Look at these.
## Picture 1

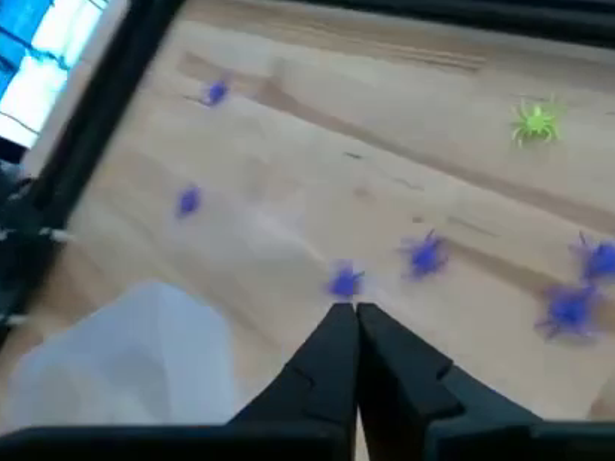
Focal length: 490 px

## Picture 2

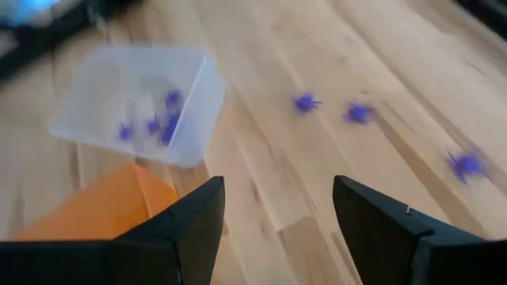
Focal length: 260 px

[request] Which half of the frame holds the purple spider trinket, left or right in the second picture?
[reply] right
